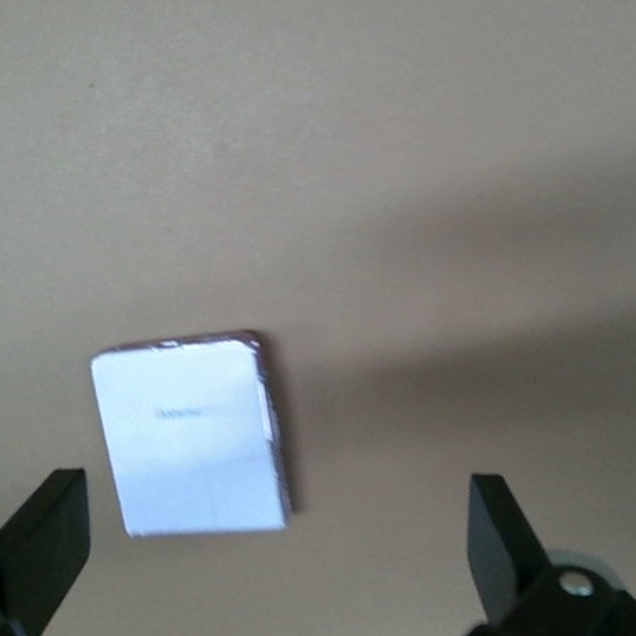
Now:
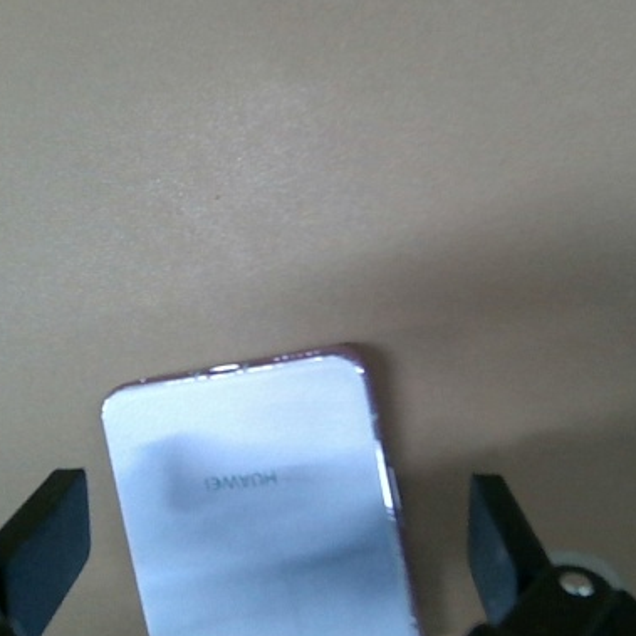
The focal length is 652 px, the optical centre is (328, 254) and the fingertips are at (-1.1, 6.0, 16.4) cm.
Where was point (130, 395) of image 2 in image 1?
[109, 358]
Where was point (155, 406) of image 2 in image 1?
[125, 366]
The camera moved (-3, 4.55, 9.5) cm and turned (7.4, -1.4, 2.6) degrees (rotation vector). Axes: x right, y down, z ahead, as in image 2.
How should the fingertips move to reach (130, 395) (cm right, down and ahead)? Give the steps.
Same point in image 1: (109, 358)
Lens distortion: small
Without the rotation = (109, 358) rotated by (-7.4, 1.4, -2.6) degrees = (127, 455)
Shift in y = 455 - 395 = 60 px
Pixels from centre = 455 - 254 = 201 px
Depth = (focal length * move down - pixels from centre * move ahead) / shift = (652 * 4.55 - 201 * 9.5) / 60 = (2966.6 - 1909.5) / 60 = 1057.1 / 60 = 17.6 cm
Right of the camera = (x - centre x) * depth / focal length = (130 - 328) * 17.6 / 652 = -5.3 cm
Down from the camera = (y - centre y) * depth / focal length = (395 - 254) * 17.6 / 652 = 3.8 cm
From the fingertips = (right, down, depth) - fingertips = (-5.3, 3.8, 17.6) - (-1.1, 6.0, 16.4) = (-4.2, -2.2, 1.2) cm
Would the fingertips close on that exact spot? no
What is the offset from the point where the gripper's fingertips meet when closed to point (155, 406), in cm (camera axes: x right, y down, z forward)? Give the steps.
Same point in image 1: (125, 366)
Lens distortion: small
Without the rotation = (125, 366) rotated by (-7.4, 1.4, -2.6) degrees = (143, 463)
Shift in y = 463 - 406 = 57 px
Pixels from centre = 463 - 254 = 209 px
Depth = (focal length * move down - pixels from centre * move ahead) / shift = (652 * 4.55 - 209 * 9.5) / 57 = (2966.6 - 1985.5) / 57 = 981.1 / 57 = 17.2 cm
Right of the camera = (x - centre x) * depth / focal length = (155 - 328) * 17.2 / 652 = -4.6 cm
Down from the camera = (y - centre y) * depth / focal length = (406 - 254) * 17.2 / 652 = 4.0 cm
From the fingertips = (right, down, depth) - fingertips = (-4.6, 4.0, 17.2) - (-1.1, 6.0, 16.4) = (-3.5, -2.0, 0.8) cm
Would the fingertips close on that exact spot? no
